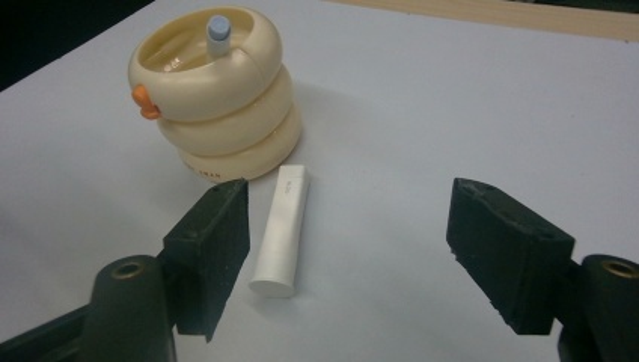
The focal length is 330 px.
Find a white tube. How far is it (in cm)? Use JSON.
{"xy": [282, 227], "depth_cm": 20.2}
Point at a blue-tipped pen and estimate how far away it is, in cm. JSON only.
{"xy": [219, 33], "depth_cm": 16.9}
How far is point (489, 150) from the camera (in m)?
0.238
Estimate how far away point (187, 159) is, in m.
0.243
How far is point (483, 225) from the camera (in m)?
0.083
